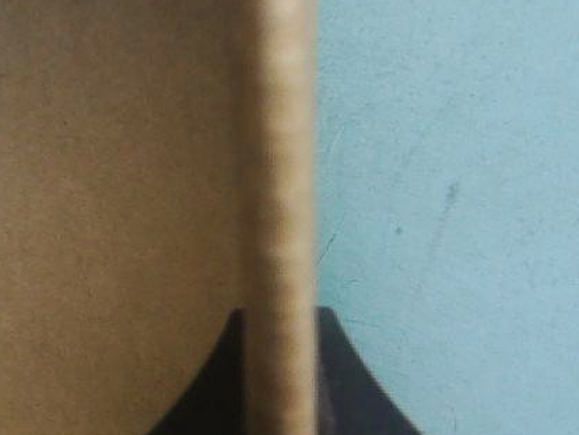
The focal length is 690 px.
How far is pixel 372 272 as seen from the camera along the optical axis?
0.385m

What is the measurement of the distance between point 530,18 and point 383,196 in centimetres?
14.0

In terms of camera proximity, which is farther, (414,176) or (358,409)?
(414,176)

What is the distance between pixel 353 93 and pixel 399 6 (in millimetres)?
63

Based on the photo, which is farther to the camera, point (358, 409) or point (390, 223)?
point (390, 223)

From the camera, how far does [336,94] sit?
0.405 meters

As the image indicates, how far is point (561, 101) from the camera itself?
0.400 meters

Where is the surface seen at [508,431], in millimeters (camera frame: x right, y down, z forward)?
(112, 109, 366)

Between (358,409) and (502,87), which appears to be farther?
(502,87)

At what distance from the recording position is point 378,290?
0.383 m

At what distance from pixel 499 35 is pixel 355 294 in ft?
0.578

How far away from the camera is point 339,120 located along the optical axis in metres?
0.402

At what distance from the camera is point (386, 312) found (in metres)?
0.380

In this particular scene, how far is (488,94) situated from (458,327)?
0.135 meters

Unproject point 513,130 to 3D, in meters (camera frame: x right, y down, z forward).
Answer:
(0.128, -0.050, 0.397)

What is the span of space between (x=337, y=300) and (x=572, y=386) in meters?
0.128

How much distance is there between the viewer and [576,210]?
38.7 centimetres

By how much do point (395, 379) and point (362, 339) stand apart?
2.6 cm

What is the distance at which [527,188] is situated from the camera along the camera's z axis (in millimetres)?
391

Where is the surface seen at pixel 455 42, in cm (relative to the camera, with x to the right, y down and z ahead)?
(9.8, -10.4, 40.9)

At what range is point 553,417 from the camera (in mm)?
366
